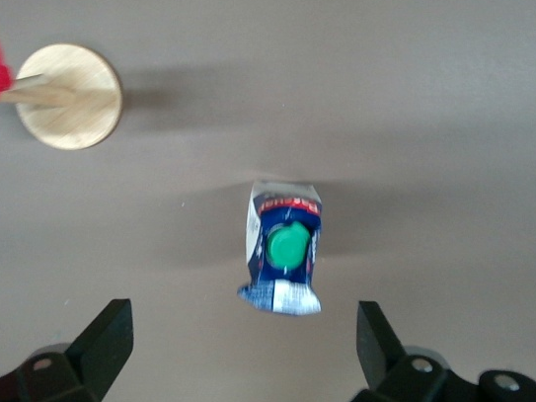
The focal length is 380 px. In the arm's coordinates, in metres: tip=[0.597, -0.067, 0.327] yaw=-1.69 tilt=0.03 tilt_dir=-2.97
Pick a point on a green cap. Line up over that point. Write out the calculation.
Green cap: pixel (288, 241)
Going straight down, the gripper lands at: (254, 233)
Error right in the image ≈ 0.027 m
Error up in the image ≈ -0.003 m
Image right, in the arm's axes = (cos(yaw), sin(yaw)) = (cos(-1.69), sin(-1.69)) = (-0.119, -0.993)
Image up, in the arm's axes = (-sin(yaw), cos(yaw)) = (0.993, -0.119)
Move = error right × image right + error up × image up = 0.027 × (-0.119, -0.993) + (-0.003) × (0.993, -0.119) = (-0.006, -0.026) m
Target = tip + move = (0.597, -0.067) + (-0.006, -0.026) = (0.591, -0.093) m
Distance to move = √((-0.006)² + (-0.026)²) = 0.027 m
Lined up to begin with (within 0.02 m)? 0.027 ≥ 0.02, so no
